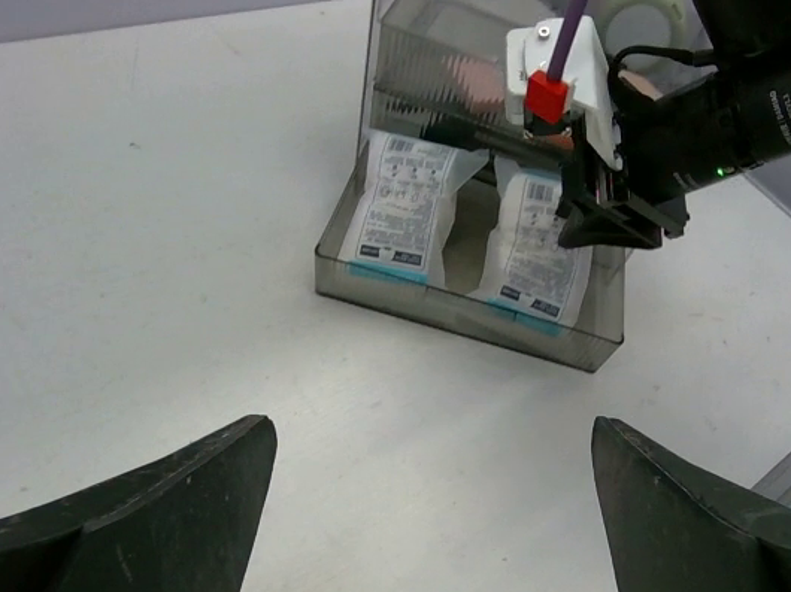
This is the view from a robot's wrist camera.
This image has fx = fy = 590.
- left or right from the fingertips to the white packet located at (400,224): Left.
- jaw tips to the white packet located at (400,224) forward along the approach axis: 27.9 cm.
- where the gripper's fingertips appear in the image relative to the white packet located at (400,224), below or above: Below.
